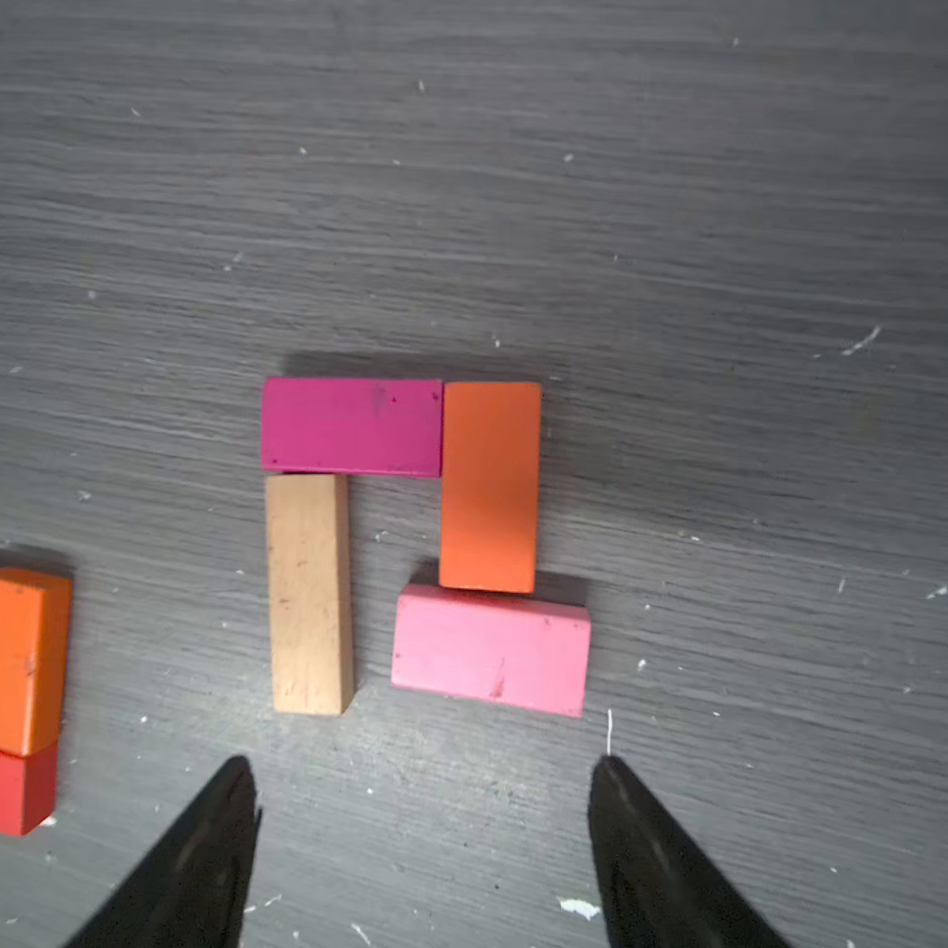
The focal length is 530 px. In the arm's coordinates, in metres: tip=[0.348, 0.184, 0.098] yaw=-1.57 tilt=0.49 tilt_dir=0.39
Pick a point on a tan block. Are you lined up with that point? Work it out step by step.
Tan block: pixel (311, 594)
Spot straight below the gripper: (481, 650)
Offset right in the image ≈ -0.056 m
Offset up in the image ≈ 0.013 m
Image right, in the arm's axes = (cos(yaw), sin(yaw)) = (cos(-1.57), sin(-1.57)) = (0.001, -1.000)
Image up, in the arm's axes = (-sin(yaw), cos(yaw)) = (1.000, 0.001)
Move = offset right × image right + offset up × image up = -0.056 × (0.001, -1.000) + 0.013 × (1.000, 0.001) = (0.013, 0.056) m
Target = tip + move = (0.348, 0.184) + (0.013, 0.056) = (0.361, 0.240) m
Length of the move = √(0.013² + 0.056²) = 0.057 m
Lined up (within 0.02 m)? 0.057 ≥ 0.02, so no
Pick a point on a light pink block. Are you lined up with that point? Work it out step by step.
Light pink block: pixel (492, 653)
Spot straight below the gripper: (481, 650)
Offset right in the image ≈ 0.003 m
Offset up in the image ≈ -0.001 m
Image right, in the arm's axes = (cos(yaw), sin(yaw)) = (cos(-1.57), sin(-1.57)) = (0.001, -1.000)
Image up, in the arm's axes = (-sin(yaw), cos(yaw)) = (1.000, 0.001)
Move = offset right × image right + offset up × image up = 0.003 × (0.001, -1.000) + (-0.001) × (1.000, 0.001) = (-0.001, -0.003) m
Target = tip + move = (0.348, 0.184) + (-0.001, -0.003) = (0.347, 0.181) m
Length of the move = √((-0.001)² + (-0.003)²) = 0.003 m
Lined up (within 0.02 m)? 0.003 < 0.02, so yes
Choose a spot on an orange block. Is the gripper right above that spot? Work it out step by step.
Orange block: pixel (489, 483)
Spot straight below the gripper: (481, 650)
Offset right in the image ≈ 0.002 m
Offset up in the image ≈ 0.048 m
Image right, in the arm's axes = (cos(yaw), sin(yaw)) = (cos(-1.57), sin(-1.57)) = (0.001, -1.000)
Image up, in the arm's axes = (-sin(yaw), cos(yaw)) = (1.000, 0.001)
Move = offset right × image right + offset up × image up = 0.002 × (0.001, -1.000) + 0.048 × (1.000, 0.001) = (0.048, -0.002) m
Target = tip + move = (0.348, 0.184) + (0.048, -0.002) = (0.396, 0.182) m
Length of the move = √(0.048² + (-0.002)²) = 0.048 m
Lined up (within 0.02 m)? 0.048 ≥ 0.02, so no
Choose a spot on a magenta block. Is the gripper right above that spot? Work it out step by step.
Magenta block: pixel (353, 423)
Spot straight below the gripper: (481, 650)
Offset right in the image ≈ -0.041 m
Offset up in the image ≈ 0.065 m
Image right, in the arm's axes = (cos(yaw), sin(yaw)) = (cos(-1.57), sin(-1.57)) = (0.001, -1.000)
Image up, in the arm's axes = (-sin(yaw), cos(yaw)) = (1.000, 0.001)
Move = offset right × image right + offset up × image up = -0.041 × (0.001, -1.000) + 0.065 × (1.000, 0.001) = (0.065, 0.041) m
Target = tip + move = (0.348, 0.184) + (0.065, 0.041) = (0.413, 0.225) m
Length of the move = √(0.065² + 0.041²) = 0.077 m
Lined up (within 0.02 m)? 0.077 ≥ 0.02, so no
